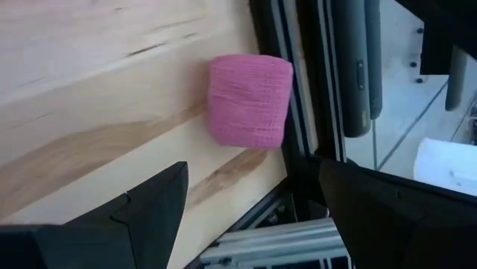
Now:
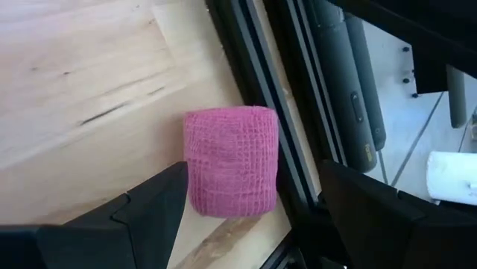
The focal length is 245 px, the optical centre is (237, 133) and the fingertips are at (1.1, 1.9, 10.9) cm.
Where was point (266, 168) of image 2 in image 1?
[279, 110]
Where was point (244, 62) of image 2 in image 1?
[266, 18]
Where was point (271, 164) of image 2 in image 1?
[283, 108]
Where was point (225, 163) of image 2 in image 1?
[245, 101]
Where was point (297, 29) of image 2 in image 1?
out of view
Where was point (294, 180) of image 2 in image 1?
[296, 132]
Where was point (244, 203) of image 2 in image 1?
[257, 136]
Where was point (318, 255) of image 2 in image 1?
[307, 197]
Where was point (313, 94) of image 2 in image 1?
[323, 57]
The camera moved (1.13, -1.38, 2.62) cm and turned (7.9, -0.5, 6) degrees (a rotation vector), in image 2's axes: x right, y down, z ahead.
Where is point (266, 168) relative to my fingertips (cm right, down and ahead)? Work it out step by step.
Match in image 1: (279, 110)
Lens distortion: small
With the camera's turn undone = (279, 110) rotated by (-7.9, 0.5, -6) degrees = (280, 139)
Shift in y = 139 - 168 = -29 px
Pixels from centre = 139 - 133 = 6 px
Depth = (focal length · move down - pixels from centre · move ahead) / shift = (245 · (-1.38) - 6 · 2.62) / (-29) = (-338.1 - 15.72) / (-29) = -353.82 / (-29) = 12.2 cm
Right of the camera = (x - centre x) · depth / focal length = (266 - 237) · 12.2 / 245 = 1.4 cm
Down from the camera = (y - centre y) · depth / focal length = (168 - 133) · 12.2 / 245 = 1.7 cm
Offset = (right, down, depth) - fingertips = (1.4, 1.7, 12.2) - (1.1, 1.9, 10.9) = (0.3, -0.2, 1.3) cm
If I closed now, would that point be between the fingertips? maybe
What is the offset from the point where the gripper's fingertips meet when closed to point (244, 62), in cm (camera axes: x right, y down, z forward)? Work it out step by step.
Match in image 1: (266, 18)
Lens distortion: small
With the camera's turn undone = (266, 18) rotated by (-7.9, 0.5, -6) degrees = (257, 54)
Shift in x = 257 - 244 = 13 px
Pixels from centre = 257 - 237 = 20 px
Depth = (focal length · move right - pixels from centre · move ahead) / shift = (245 · 1.13 - 20 · 2.62) / 13 = (276.85 - 52.4) / 13 = 224.45 / 13 = 17.3 cm
Right of the camera = (x - centre x) · depth / focal length = (244 - 237) · 17.3 / 245 = 0.5 cm
Down from the camera = (y - centre y) · depth / focal length = (62 - 133) · 17.3 / 245 = -5.0 cm
Offset = (right, down, depth) - fingertips = (0.5, -5.0, 17.3) - (1.1, 1.9, 10.9) = (-0.6, -6.9, 6.4) cm
If I closed now, would that point be between the fingertips? no
